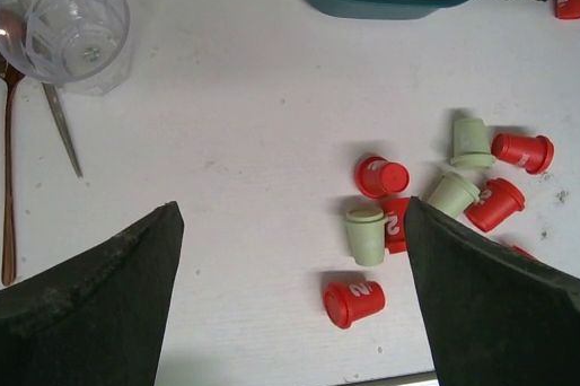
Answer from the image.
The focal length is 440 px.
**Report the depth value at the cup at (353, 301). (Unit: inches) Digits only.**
13.7

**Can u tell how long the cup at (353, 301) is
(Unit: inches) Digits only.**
1.9

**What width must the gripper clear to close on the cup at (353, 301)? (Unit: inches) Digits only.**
1.1

